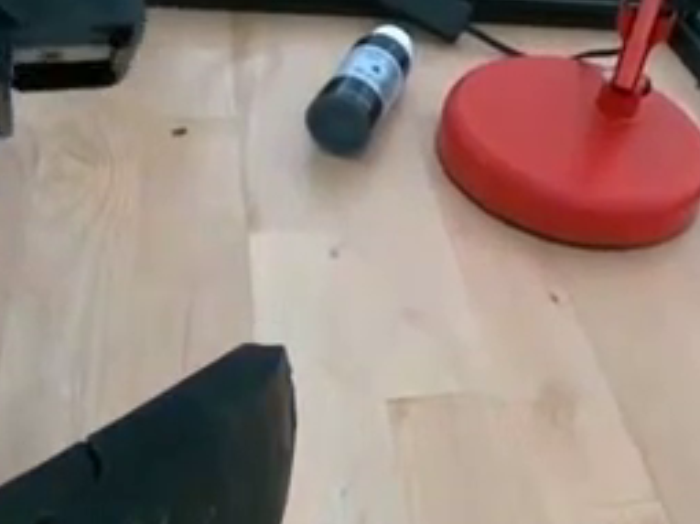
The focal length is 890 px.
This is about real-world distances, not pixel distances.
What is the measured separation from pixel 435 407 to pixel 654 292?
0.431ft

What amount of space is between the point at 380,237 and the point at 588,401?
0.399 ft

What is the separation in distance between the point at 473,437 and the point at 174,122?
232 mm

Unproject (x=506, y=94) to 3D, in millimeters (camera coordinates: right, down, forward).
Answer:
(85, -90, 464)

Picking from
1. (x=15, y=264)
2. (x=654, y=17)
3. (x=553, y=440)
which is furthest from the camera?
(x=654, y=17)

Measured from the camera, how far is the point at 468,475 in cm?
31.7

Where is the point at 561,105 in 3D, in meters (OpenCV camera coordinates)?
(0.114, -0.084, 0.461)

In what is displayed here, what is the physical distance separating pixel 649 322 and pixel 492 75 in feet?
0.556

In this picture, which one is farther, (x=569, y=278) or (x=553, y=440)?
(x=569, y=278)

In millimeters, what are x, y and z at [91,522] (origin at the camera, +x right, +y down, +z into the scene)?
(-17, 18, 63)

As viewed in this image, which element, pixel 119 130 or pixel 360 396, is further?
pixel 119 130

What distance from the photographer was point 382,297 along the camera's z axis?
1.247 feet

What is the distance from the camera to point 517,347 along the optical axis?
0.365 m

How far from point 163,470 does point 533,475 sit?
26.9 cm

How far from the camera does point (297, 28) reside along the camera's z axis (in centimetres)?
54.3

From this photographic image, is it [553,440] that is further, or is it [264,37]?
[264,37]

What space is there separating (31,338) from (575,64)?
0.324 m

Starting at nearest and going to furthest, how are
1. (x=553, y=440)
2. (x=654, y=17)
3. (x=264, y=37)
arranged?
1. (x=553, y=440)
2. (x=654, y=17)
3. (x=264, y=37)

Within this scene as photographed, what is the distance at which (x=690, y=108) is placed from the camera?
1.717ft

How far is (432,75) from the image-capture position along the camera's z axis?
0.518 metres

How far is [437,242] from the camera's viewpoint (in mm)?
409

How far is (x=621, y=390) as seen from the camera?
1.158ft

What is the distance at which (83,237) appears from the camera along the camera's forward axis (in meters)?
0.390
